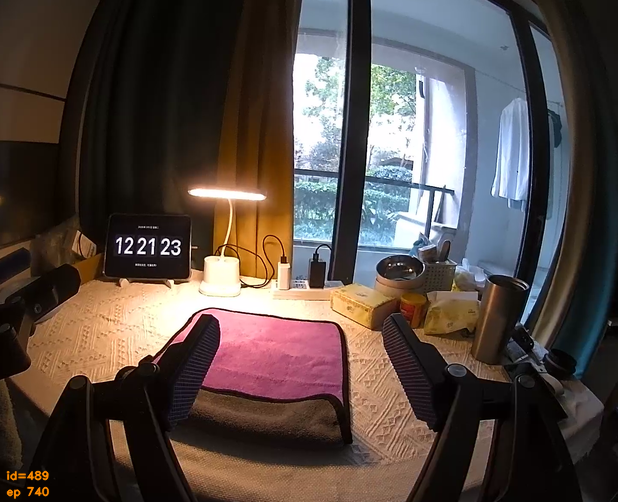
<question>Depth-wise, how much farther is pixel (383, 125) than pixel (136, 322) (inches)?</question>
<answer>66.7 inches.</answer>
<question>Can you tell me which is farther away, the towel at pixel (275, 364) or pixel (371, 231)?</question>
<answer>Pixel (371, 231).</answer>
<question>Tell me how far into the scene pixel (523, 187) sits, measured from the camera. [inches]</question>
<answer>52.6 inches.</answer>
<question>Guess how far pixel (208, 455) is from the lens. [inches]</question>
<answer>8.0 inches.</answer>
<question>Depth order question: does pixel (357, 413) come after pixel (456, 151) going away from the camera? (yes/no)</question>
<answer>No.</answer>
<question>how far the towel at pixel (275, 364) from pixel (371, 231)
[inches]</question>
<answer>90.0 inches.</answer>
